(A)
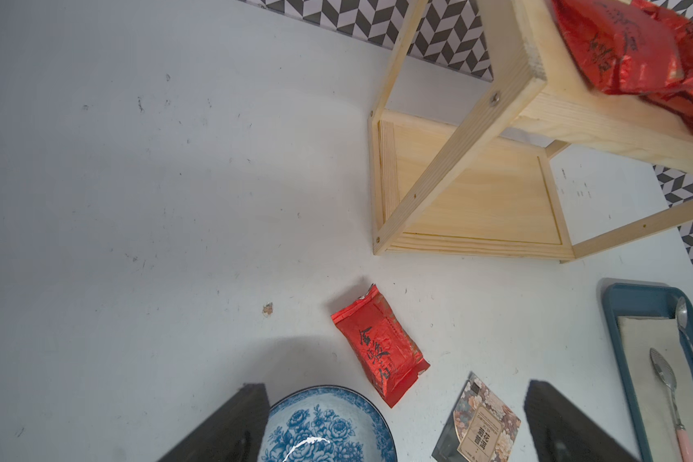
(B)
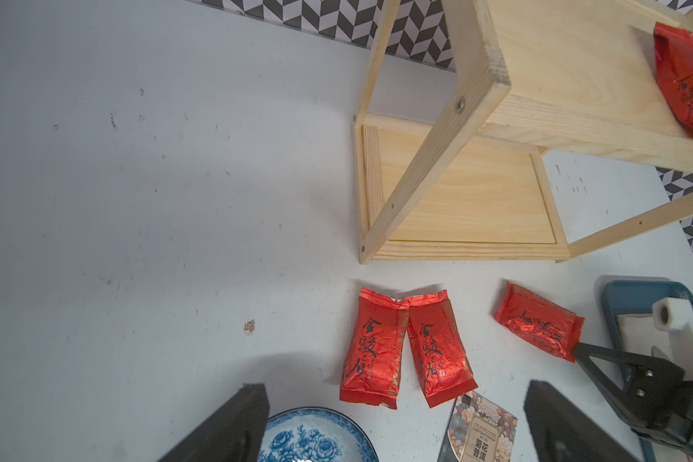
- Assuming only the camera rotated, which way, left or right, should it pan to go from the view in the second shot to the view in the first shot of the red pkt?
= right
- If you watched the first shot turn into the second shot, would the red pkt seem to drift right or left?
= right
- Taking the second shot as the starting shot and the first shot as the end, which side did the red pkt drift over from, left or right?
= right
